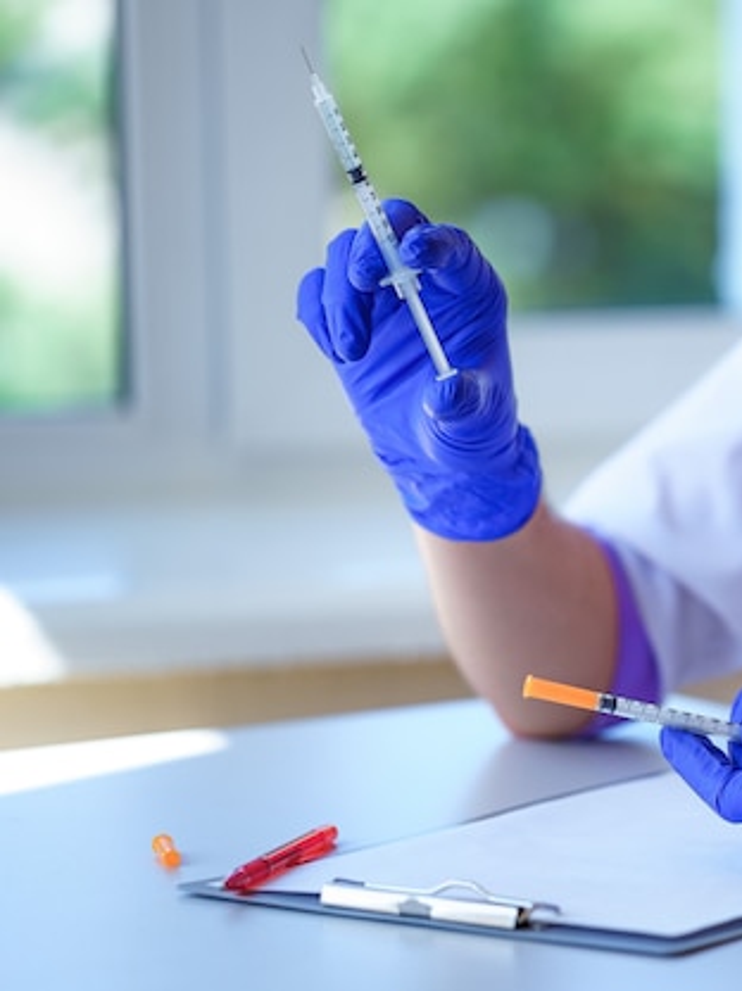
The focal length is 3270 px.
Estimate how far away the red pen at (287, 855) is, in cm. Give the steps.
Opposite edges: (222, 889), (338, 832)
Real span parallel to the image plane ≈ 5.3 cm
Span in pixels = √((338 - 222)² + (889 - 832)²) = 129 px
Depth = focal length · real span / span in pixels = 3270 · 5.3 / 129 = 134.3 cm
